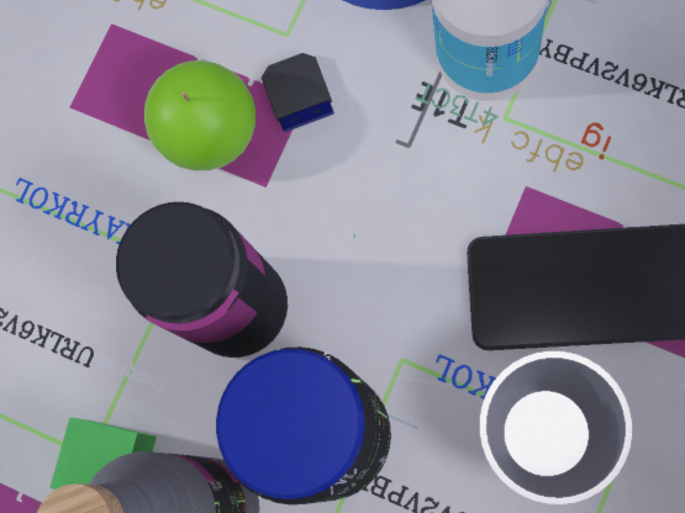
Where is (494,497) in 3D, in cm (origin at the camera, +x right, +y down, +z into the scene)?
(8.7, 13.9, 65.7)

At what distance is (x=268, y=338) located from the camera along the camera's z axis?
26.38 inches

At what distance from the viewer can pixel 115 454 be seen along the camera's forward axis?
25.44 inches

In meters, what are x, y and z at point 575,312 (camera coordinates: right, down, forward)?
(0.136, 0.033, 0.664)

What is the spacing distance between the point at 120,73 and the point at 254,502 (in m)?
0.284

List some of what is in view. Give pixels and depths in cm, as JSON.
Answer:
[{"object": "bottle", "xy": [489, 8], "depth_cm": 58.7}, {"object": "cup", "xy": [556, 427], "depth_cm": 65.6}, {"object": "plug", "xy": [298, 91], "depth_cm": 70.9}]

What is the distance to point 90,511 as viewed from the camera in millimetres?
449

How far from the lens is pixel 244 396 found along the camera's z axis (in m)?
0.537

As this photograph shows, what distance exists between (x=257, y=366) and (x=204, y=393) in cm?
15.8

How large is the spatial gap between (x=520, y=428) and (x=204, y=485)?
200 millimetres

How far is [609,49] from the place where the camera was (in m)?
0.701

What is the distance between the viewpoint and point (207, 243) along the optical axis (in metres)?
0.549

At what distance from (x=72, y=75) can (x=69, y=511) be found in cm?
36.5

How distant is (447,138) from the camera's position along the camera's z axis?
70.1cm

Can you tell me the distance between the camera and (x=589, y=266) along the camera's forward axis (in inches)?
26.29
